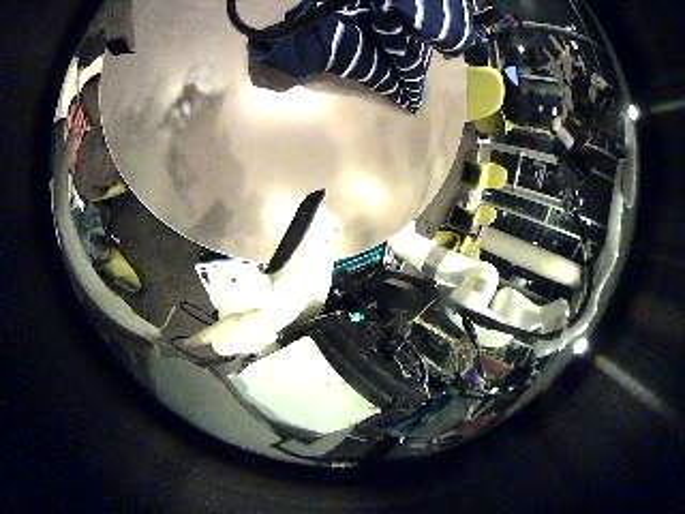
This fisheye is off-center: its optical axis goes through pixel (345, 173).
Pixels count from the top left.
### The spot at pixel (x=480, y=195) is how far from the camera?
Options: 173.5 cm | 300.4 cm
300.4 cm

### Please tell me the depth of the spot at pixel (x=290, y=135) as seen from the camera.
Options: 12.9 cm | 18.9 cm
18.9 cm

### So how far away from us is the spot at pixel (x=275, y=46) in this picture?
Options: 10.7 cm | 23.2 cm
10.7 cm

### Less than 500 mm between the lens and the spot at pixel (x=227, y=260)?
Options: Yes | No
Yes

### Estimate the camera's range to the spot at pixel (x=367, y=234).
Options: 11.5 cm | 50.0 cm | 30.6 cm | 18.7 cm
30.6 cm

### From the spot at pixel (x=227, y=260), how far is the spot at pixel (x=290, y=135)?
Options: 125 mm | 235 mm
235 mm

